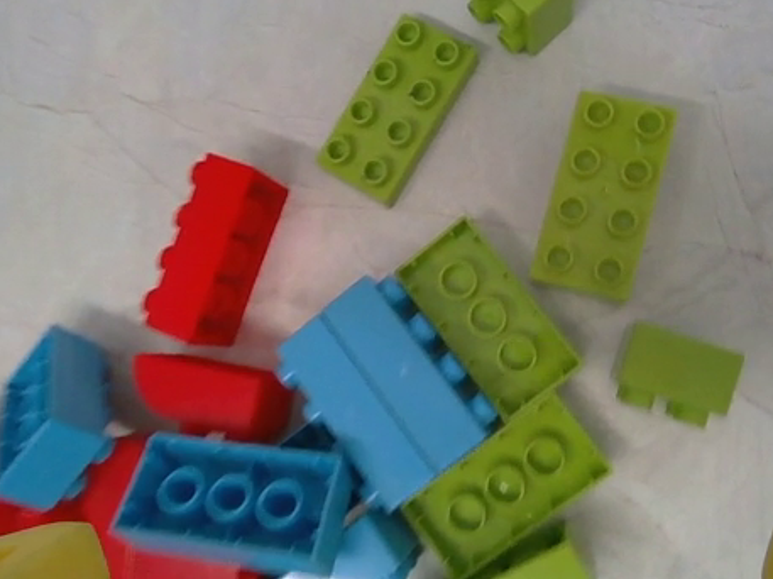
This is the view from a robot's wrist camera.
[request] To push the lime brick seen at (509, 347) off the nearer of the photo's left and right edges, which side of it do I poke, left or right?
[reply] Left
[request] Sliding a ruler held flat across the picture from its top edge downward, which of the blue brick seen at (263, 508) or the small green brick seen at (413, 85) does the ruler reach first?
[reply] The small green brick
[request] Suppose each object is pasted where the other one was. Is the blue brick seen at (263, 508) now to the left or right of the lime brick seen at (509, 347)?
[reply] Right
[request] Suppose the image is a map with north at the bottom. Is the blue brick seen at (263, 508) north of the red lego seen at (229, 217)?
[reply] Yes
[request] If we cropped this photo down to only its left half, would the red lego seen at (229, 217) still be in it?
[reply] Yes
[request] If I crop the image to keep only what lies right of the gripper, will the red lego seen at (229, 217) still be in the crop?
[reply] No
